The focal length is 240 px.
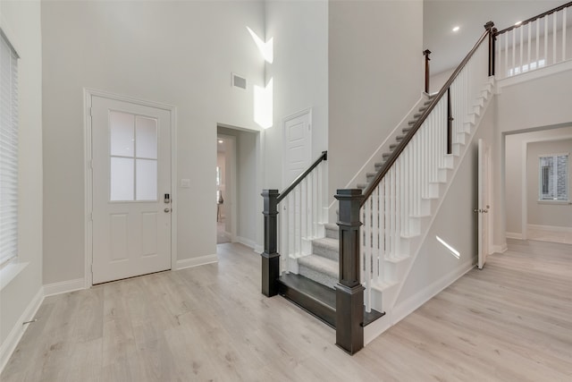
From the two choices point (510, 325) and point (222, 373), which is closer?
point (222, 373)

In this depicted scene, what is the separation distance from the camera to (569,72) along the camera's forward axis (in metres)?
3.61

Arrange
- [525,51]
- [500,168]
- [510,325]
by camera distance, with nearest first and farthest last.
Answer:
[510,325]
[500,168]
[525,51]

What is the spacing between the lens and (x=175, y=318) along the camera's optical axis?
218cm

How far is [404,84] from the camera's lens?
4082mm

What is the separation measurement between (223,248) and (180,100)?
269 cm

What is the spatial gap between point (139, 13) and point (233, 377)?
4112mm

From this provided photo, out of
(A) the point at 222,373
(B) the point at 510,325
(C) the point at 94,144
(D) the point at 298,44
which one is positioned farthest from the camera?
(D) the point at 298,44

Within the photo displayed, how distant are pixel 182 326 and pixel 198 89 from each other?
3.12m

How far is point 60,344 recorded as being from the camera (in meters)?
1.81

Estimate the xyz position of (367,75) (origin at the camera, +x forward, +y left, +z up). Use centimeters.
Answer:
(354, -118, 167)

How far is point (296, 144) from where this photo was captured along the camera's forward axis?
12.2 feet

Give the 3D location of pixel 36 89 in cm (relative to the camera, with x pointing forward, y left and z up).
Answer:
(244, 249, 101)

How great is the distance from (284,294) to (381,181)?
1.49m

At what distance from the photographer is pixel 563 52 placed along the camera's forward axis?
3.66m

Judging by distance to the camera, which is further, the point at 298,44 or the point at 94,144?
the point at 298,44

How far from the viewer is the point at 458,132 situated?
3.18m

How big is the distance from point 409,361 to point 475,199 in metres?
2.84

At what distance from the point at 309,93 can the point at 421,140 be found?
5.47ft

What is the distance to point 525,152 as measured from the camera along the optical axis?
18.7ft

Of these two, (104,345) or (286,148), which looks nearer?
(104,345)

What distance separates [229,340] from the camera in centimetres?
186

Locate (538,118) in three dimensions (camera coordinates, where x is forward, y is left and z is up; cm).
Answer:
(391, -403, 116)
